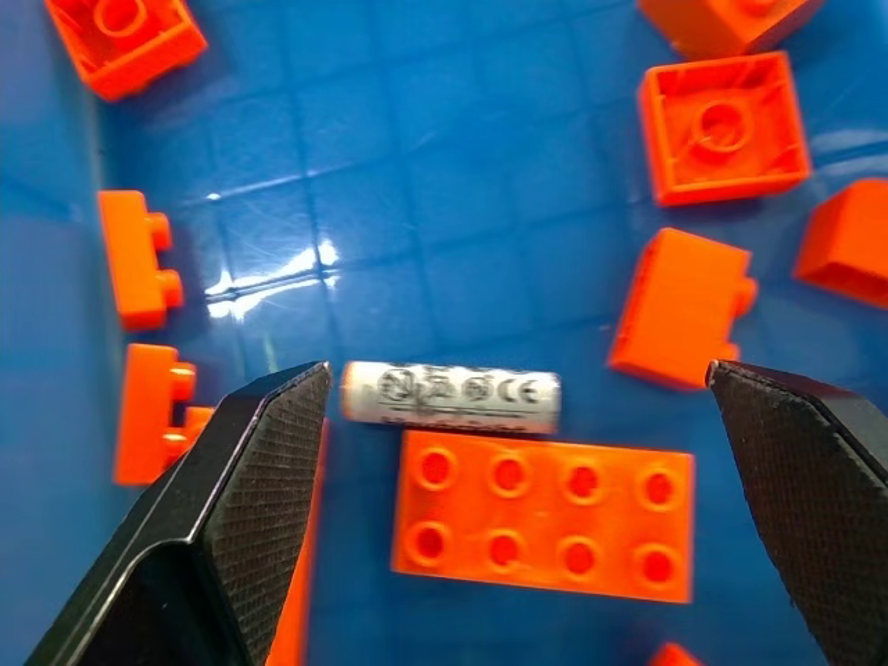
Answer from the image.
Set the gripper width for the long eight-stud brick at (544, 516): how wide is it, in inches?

About 1.1 inches.

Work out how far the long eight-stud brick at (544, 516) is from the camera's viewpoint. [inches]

It's roughly 4.4 inches from the lens.

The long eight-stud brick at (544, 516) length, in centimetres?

6.0 centimetres end to end.

